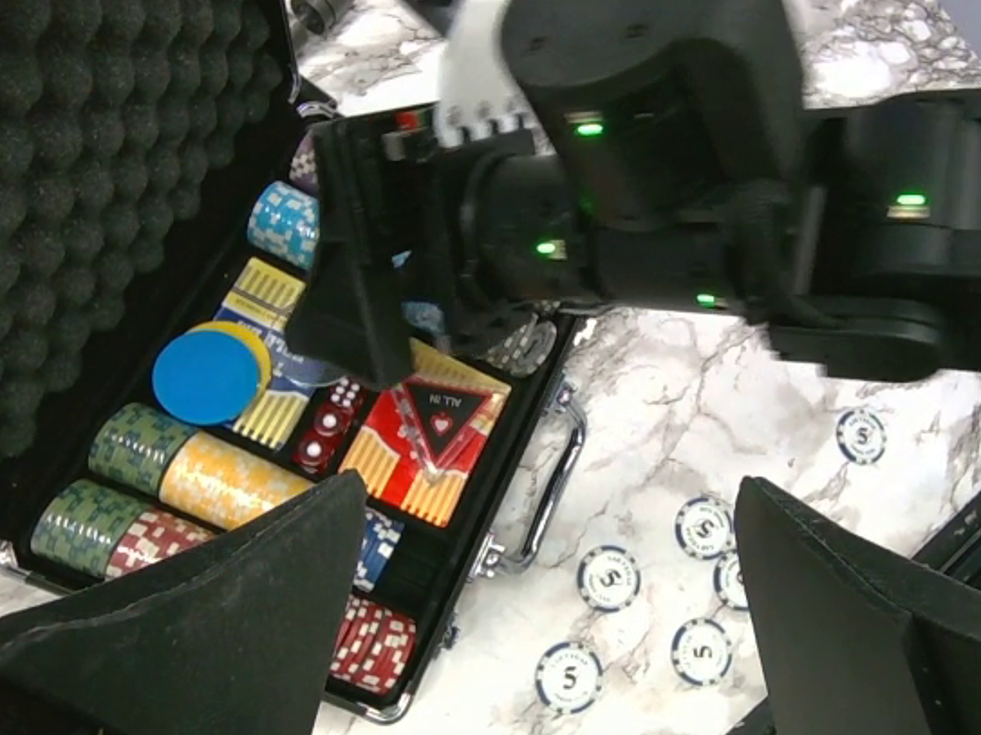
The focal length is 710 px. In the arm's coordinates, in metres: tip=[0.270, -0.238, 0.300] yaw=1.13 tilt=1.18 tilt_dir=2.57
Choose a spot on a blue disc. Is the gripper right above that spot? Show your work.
Blue disc: pixel (206, 374)
Spot straight below the gripper: (431, 567)
Gap right in the image ≈ -0.120 m
Gap up in the image ≈ 0.094 m
Image right, in the arm's axes = (cos(yaw), sin(yaw)) = (cos(1.13), sin(1.13)) = (0.427, 0.904)
Image up, in the arm's axes = (-sin(yaw), cos(yaw)) = (-0.904, 0.427)
Move = gap right × image right + gap up × image up = -0.120 × (0.427, 0.904) + 0.094 × (-0.904, 0.427) = (-0.136, -0.068) m
Target = tip + move = (0.270, -0.238) + (-0.136, -0.068) = (0.134, -0.306) m
Length of the move = √((-0.136)² + (-0.068)²) = 0.152 m
Lined up (within 0.02 m)? 0.152 ≥ 0.02, so no
